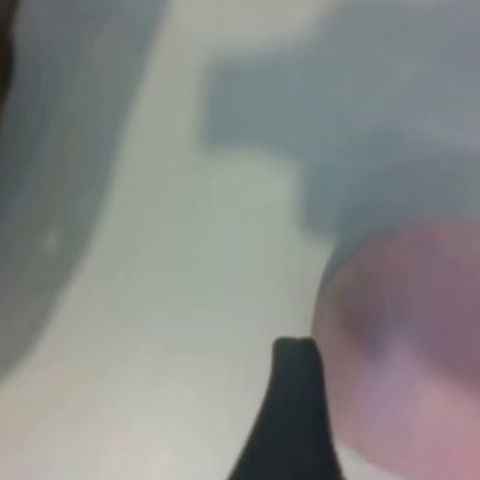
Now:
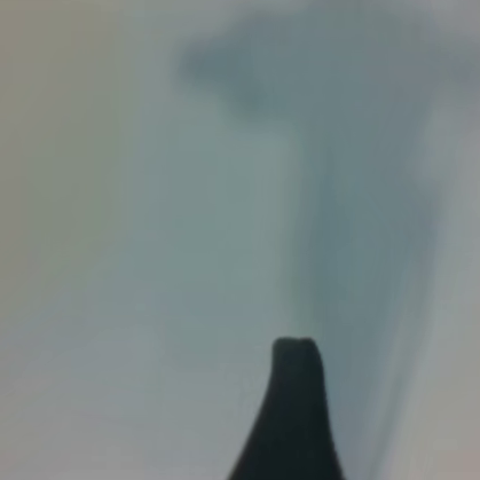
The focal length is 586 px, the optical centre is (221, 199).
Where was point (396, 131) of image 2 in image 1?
out of view
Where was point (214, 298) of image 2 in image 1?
out of view
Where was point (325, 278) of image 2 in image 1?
out of view
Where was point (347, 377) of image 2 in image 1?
out of view
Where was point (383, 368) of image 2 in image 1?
out of view
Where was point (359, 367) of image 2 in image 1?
out of view
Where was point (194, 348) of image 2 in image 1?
out of view
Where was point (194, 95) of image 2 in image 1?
out of view
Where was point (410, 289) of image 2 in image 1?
out of view
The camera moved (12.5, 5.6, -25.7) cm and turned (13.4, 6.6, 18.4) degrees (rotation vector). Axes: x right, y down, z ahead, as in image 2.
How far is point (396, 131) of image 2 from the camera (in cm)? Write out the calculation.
Same point in image 1: out of view, so can't triangulate
Estimated depth ≈ 37.9 cm
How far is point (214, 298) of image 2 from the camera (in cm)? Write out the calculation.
Same point in image 1: out of view, so can't triangulate
Estimated depth ≈ 37.1 cm
